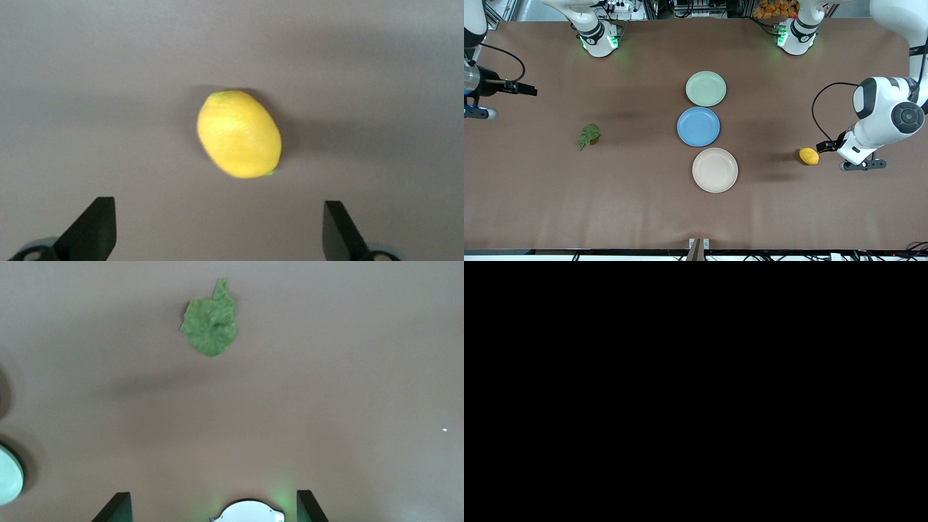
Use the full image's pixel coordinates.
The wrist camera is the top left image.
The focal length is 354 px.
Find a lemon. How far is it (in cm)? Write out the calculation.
Location: (239, 134)
Opposite edges: (204, 100), (274, 170)
Size in pixels = √((274 − 204)² + (170 − 100)²) = 99 px
Physical size ≈ 8.7 cm
Distance = focal length × physical size / size in pixels = 354 × 8.7 / 99 = 31.1 cm
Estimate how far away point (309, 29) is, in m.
0.328
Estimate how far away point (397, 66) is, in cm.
32.9
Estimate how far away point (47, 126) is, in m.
0.358
